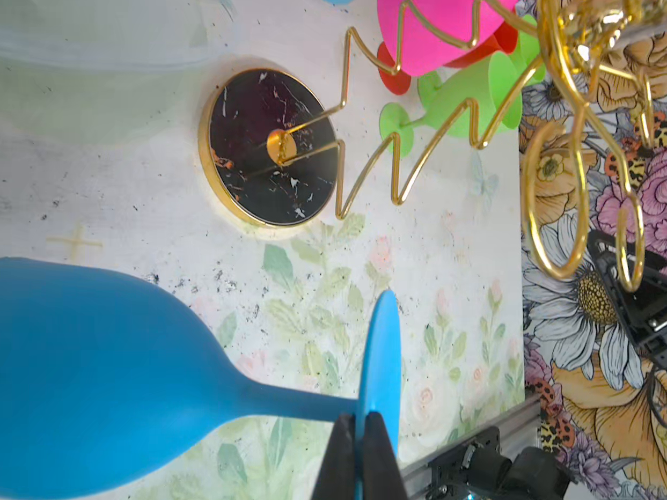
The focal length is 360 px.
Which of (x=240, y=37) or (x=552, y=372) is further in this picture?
(x=552, y=372)

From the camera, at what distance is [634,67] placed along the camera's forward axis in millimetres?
685

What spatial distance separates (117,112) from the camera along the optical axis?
0.31 metres

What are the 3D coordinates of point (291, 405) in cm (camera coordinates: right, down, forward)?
(-1.1, 4.1, 10.7)

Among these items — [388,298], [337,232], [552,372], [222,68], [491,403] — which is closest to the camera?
[388,298]

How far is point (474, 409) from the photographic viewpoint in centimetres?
63.6

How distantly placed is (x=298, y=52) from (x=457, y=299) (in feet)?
1.43

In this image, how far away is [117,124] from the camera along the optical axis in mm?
306

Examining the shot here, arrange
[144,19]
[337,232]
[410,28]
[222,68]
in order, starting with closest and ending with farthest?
[410,28] < [144,19] < [222,68] < [337,232]

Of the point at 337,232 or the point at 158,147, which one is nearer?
the point at 158,147

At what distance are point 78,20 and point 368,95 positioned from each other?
0.32m

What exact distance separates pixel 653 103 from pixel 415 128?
20.87 inches

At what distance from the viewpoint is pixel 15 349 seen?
0.319ft

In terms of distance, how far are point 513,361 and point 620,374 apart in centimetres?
20.5

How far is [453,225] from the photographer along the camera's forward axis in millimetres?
609

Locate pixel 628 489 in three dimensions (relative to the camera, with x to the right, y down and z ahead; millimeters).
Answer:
(577, 434, 687)

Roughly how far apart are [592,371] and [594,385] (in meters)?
0.03

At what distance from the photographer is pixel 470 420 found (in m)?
0.63

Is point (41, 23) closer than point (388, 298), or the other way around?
point (388, 298)

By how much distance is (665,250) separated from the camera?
25.40 inches

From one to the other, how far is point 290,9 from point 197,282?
305mm

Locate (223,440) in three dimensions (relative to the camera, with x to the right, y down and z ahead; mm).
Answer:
(-101, 166, 358)

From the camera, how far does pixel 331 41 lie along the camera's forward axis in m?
0.45
